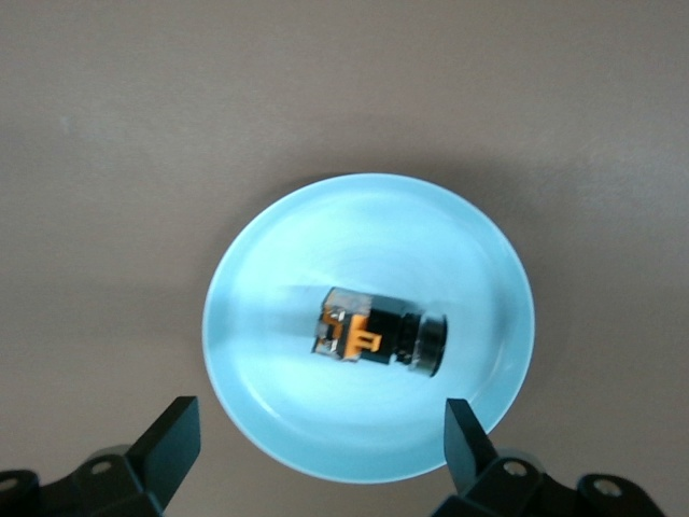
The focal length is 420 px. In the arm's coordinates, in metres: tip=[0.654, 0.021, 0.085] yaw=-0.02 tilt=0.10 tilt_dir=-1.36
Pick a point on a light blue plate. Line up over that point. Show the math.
Light blue plate: pixel (377, 234)
Where the gripper would land: (325, 362)
Error right in the picture ~ 0.031 m
Error up in the picture ~ 0.064 m
Picture right, in the arm's axes = (cos(yaw), sin(yaw)) = (cos(-0.02), sin(-0.02)) = (1.000, -0.020)
Picture up, in the arm's axes = (-sin(yaw), cos(yaw)) = (0.020, 1.000)
Move = error right * picture right + error up * picture up = 0.031 * (1.000, -0.020) + 0.064 * (0.020, 1.000) = (0.032, 0.063) m
Goal = tip + move = (0.654, 0.021) + (0.032, 0.063) = (0.686, 0.084) m
Length of the move = sqrt(0.032**2 + 0.063**2) = 0.071 m
Lined up to begin with (within 0.02 m)? 0.071 >= 0.02, so no
